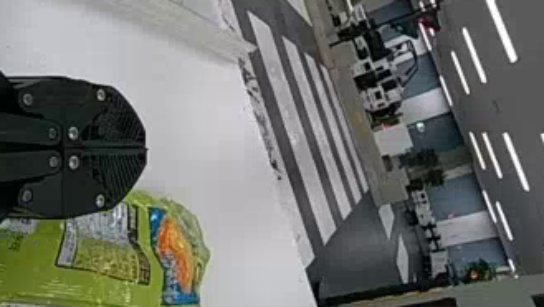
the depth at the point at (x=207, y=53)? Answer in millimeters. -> 534
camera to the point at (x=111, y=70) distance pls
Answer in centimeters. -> 33.5
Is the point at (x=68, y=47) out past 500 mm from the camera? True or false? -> False.
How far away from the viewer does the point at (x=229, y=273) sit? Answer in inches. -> 16.0
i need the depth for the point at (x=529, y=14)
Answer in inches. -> 175.0
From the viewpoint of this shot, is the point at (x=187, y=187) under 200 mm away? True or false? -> False.
